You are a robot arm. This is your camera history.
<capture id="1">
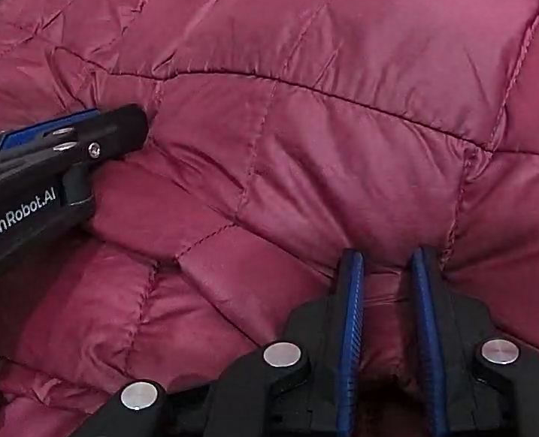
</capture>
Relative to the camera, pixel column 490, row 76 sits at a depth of 112 mm.
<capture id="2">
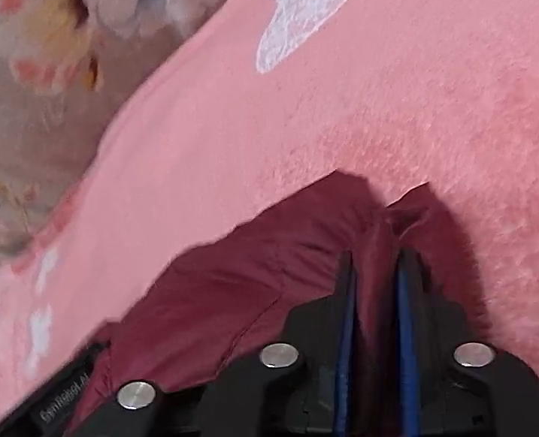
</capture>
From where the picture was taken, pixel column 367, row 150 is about 198 mm away.
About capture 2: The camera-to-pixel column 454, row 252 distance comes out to 129 mm.
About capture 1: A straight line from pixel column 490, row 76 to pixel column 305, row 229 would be 65 mm long.
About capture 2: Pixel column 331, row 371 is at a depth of 81 mm.
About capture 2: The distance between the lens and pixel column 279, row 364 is 82 mm.
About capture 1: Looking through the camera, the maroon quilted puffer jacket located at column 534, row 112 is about 104 mm away.
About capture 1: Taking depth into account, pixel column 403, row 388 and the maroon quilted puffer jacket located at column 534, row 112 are 76 mm apart.
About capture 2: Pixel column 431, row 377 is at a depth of 76 mm.
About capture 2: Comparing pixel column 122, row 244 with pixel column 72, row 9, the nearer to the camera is pixel column 122, row 244.
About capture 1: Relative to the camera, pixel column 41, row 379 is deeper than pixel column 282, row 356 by 37 mm.
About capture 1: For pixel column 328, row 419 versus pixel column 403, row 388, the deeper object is pixel column 403, row 388.
